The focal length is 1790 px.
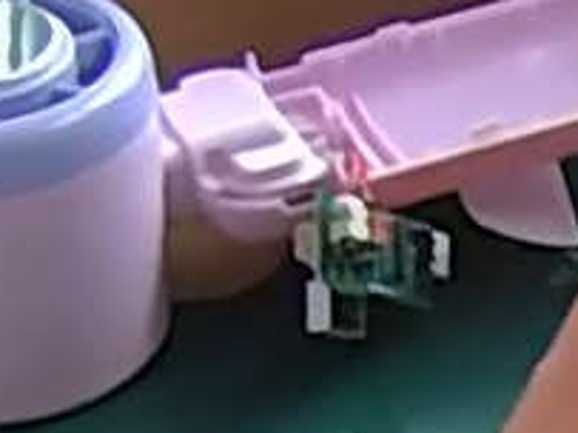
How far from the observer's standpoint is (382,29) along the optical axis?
335mm

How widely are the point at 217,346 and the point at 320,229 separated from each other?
1.52 inches

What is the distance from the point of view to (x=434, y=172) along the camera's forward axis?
0.306 meters

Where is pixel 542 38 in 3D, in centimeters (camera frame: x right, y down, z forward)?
(4.9, -3.4, 34.6)

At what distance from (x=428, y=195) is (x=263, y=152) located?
31mm

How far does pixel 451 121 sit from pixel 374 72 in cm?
1.8

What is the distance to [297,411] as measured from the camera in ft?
0.958

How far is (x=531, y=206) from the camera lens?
12.70 inches

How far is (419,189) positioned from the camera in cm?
30.7

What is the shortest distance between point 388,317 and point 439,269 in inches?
0.49

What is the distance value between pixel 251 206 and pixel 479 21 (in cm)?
7.1

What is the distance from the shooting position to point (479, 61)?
34.2 centimetres

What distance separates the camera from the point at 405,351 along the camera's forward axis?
303 millimetres

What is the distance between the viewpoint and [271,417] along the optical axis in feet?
0.956

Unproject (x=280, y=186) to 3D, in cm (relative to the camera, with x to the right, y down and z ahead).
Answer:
(-0.1, -0.5, 29.7)

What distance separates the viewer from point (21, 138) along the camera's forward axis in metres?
0.266

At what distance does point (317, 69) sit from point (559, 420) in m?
0.190

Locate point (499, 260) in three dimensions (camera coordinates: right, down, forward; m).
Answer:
(0.038, 0.008, 0.320)
